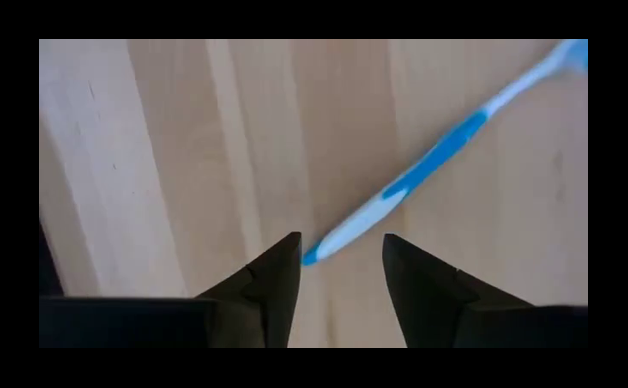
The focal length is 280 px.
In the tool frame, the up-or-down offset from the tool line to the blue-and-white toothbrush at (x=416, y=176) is 1.7 centimeters up.
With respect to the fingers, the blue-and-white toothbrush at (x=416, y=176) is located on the right.
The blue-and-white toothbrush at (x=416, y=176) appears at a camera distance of 14.0 centimeters.
